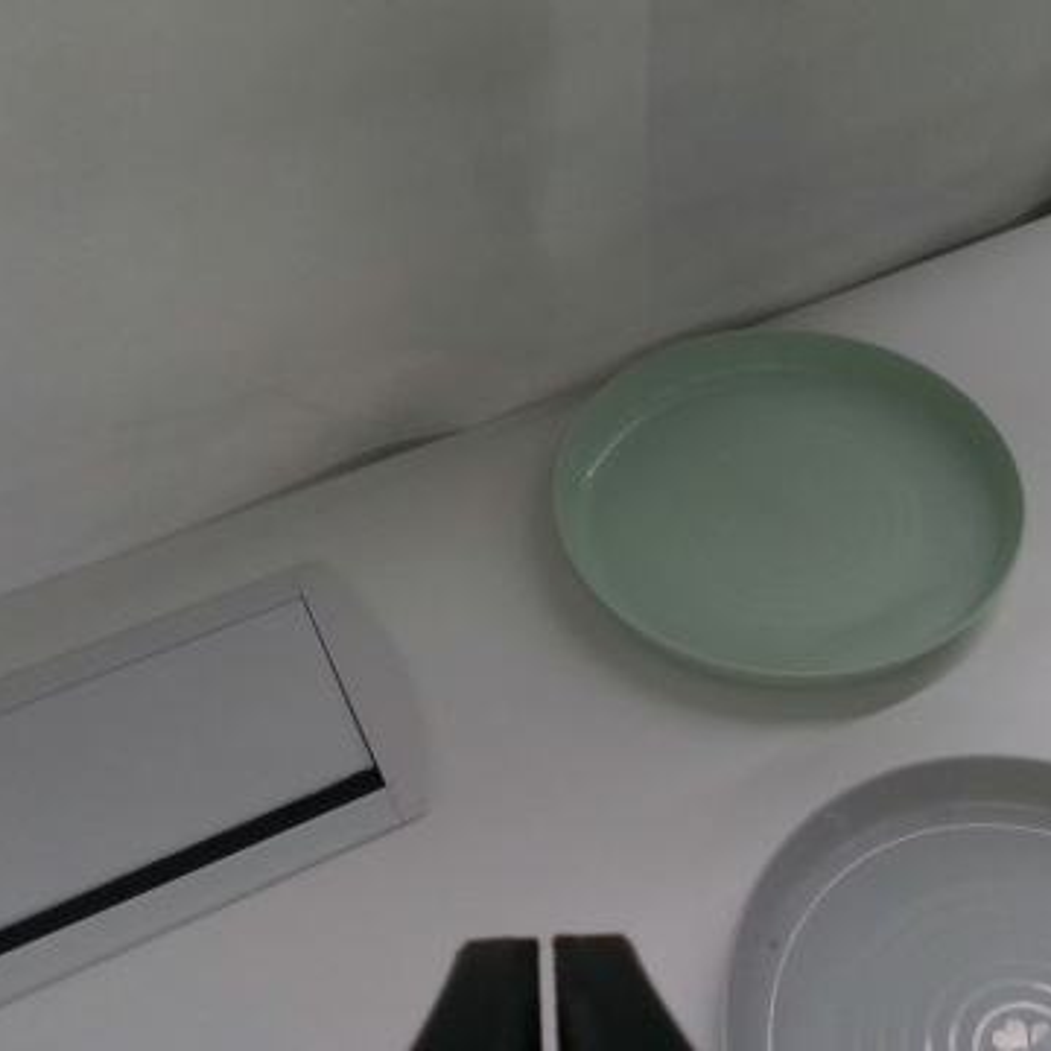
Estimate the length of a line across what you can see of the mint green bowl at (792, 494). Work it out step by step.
True size ≈ 18.6 cm
Edge pixels: (556, 507), (1023, 507)
Size in pixels = 1023 - 556 = 467 px
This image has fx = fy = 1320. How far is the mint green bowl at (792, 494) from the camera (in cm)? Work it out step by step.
Depth = focal length · true size / size in pixels = 1320 · 18.6 / 467 = 52.6 cm
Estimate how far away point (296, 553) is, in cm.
55.0
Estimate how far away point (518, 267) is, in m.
0.52
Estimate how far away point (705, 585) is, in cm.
52.7
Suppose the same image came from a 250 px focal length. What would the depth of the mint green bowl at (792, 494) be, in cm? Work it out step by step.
Depth = focal length · true size / size in pixels = 250 · 18.6 / 467 = 10.0 cm
